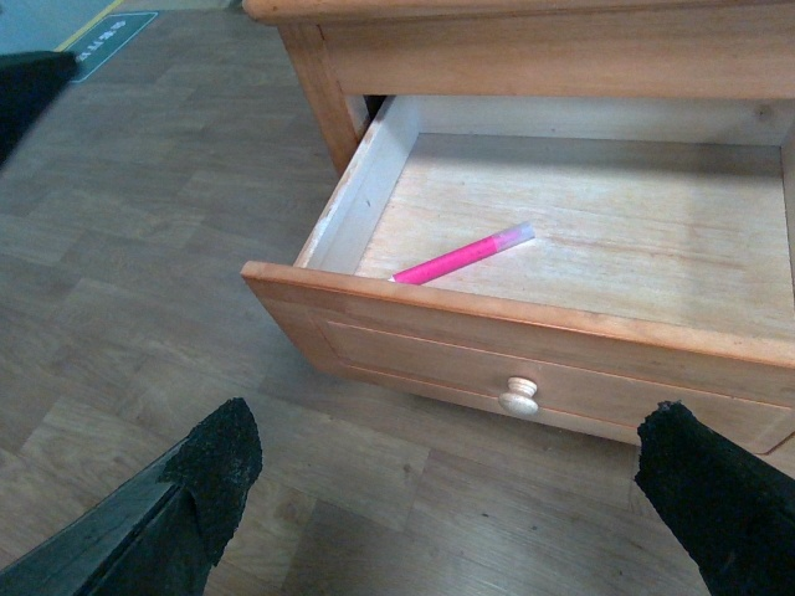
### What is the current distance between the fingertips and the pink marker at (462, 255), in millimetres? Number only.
333

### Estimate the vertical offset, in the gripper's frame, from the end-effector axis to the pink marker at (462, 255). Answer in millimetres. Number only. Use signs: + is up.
-106

